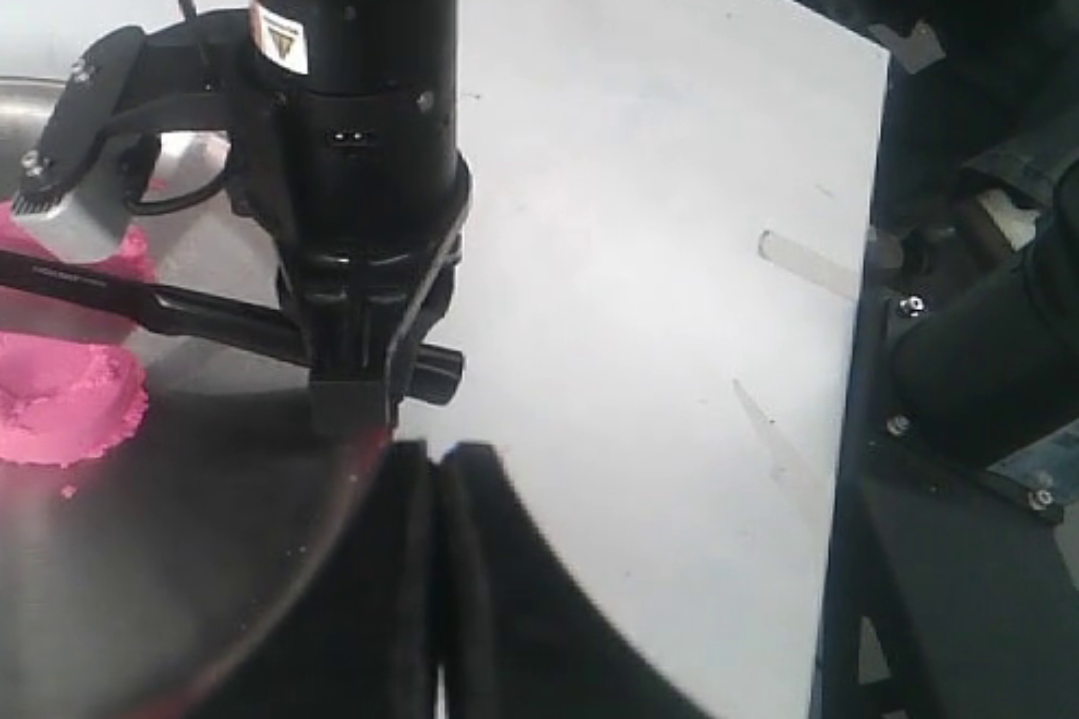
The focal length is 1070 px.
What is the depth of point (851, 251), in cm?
55.5
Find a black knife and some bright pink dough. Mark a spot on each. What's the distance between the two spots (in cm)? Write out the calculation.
Black knife: pixel (168, 310), depth ≈ 35.3 cm
Bright pink dough: pixel (7, 397), depth ≈ 33.9 cm
Difference across the image ≈ 5.4 cm
Depth difference = 35.3 − 33.9 = 1.4 cm
Straight-line distance = √(difference across the image² + depth difference²) = √(5.4² + 1.4²) = 5.6 cm
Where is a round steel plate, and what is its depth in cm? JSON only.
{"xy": [42, 630], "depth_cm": 32.9}
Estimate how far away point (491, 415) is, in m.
0.43
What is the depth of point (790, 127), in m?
0.60
